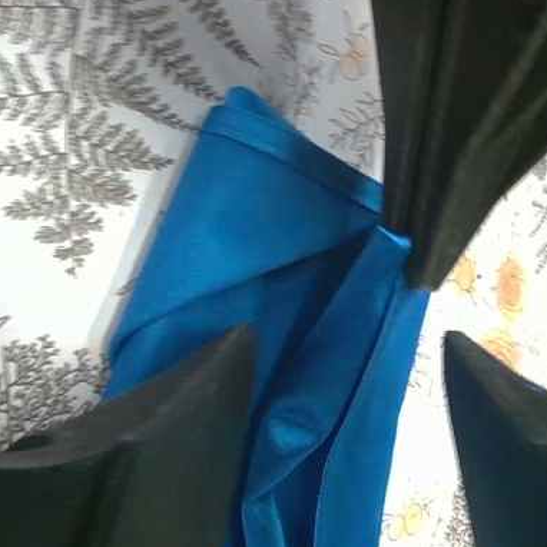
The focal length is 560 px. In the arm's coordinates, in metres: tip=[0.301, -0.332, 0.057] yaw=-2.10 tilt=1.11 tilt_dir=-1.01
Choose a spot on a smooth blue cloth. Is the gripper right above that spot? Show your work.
Smooth blue cloth: at (271, 242)
Spot straight below the gripper: (345, 340)
Gap right in the picture ~ -0.013 m
Gap up in the picture ~ 0.027 m
Picture right, in the arm's axes = (cos(yaw), sin(yaw)) = (cos(-2.10), sin(-2.10)) = (-0.505, -0.863)
Picture up, in the arm's axes = (-sin(yaw), cos(yaw)) = (0.863, -0.505)
Move = gap right * picture right + gap up * picture up = -0.013 * (-0.505, -0.863) + 0.027 * (0.863, -0.505) = (0.030, -0.002) m
New position = tip + move = (0.301, -0.332) + (0.030, -0.002) = (0.331, -0.334) m
Length of the move = sqrt(0.030**2 + (-0.002)**2) = 0.030 m
Lined up (within 0.02 m)? 0.030 >= 0.02, so no
